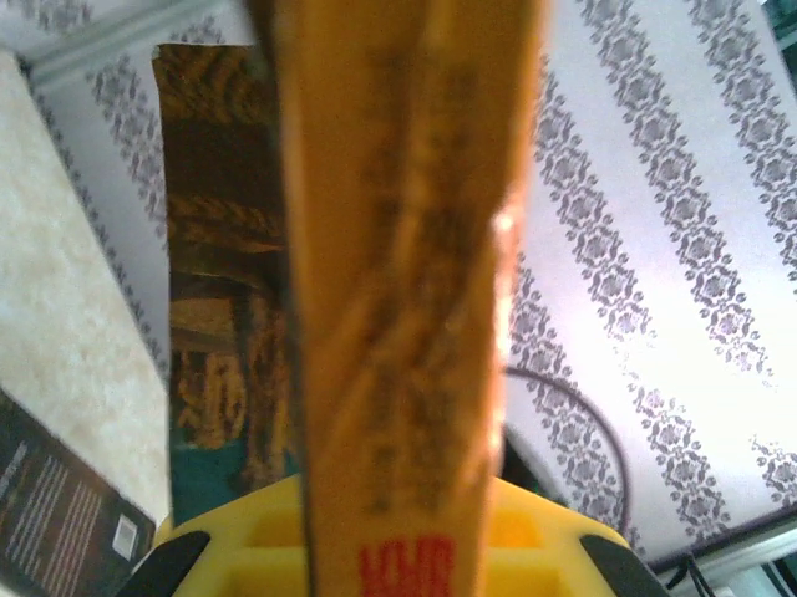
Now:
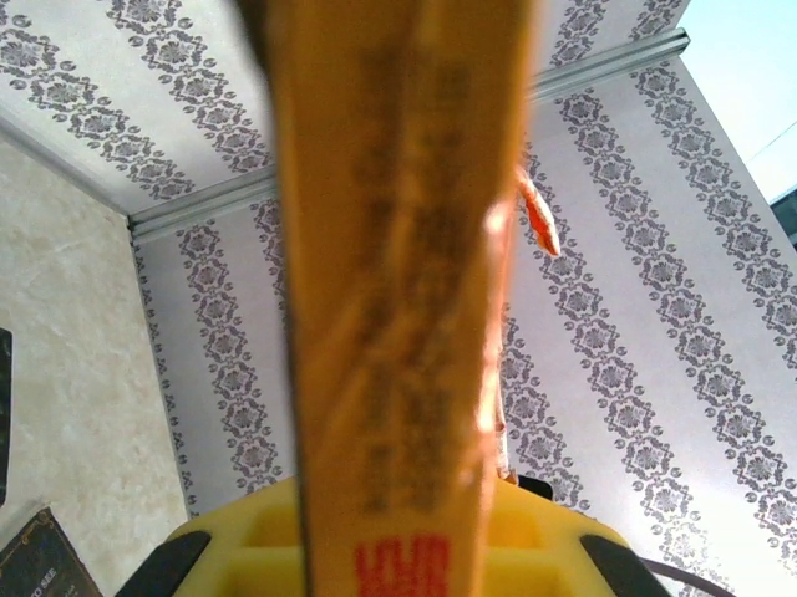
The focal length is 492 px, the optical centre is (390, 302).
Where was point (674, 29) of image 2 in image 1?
out of view
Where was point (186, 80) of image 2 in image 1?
out of view
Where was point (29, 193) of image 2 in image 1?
out of view
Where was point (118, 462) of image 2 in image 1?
[73, 336]
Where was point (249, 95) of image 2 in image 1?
out of view
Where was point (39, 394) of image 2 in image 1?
out of view
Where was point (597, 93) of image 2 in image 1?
out of view
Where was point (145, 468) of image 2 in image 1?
[104, 339]
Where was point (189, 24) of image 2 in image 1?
out of view
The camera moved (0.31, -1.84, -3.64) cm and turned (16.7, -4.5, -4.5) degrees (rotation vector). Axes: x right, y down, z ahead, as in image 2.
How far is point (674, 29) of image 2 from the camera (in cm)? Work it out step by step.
Match in image 1: out of view, so can't triangulate
Estimated depth ≈ 78.9 cm
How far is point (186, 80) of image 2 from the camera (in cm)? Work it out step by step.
Match in image 1: out of view, so can't triangulate
Estimated depth ≈ 57.9 cm
